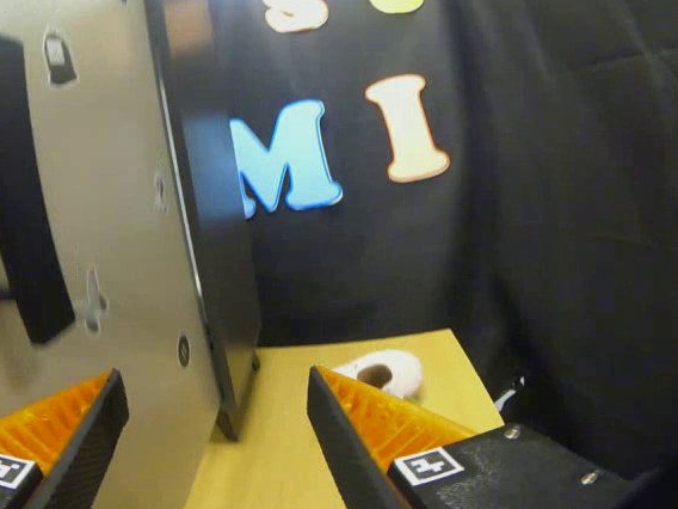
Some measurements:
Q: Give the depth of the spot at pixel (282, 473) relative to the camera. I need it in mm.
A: I'd say 476 millimetres.
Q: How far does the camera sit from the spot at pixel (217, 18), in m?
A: Maybe 0.85 metres.
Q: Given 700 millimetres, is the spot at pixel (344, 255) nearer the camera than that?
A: no
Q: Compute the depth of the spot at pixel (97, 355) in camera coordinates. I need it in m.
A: Somewhere near 0.20 metres.
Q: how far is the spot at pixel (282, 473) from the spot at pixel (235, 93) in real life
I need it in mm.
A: The distance is about 943 millimetres.
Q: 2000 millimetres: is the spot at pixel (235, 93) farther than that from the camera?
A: no
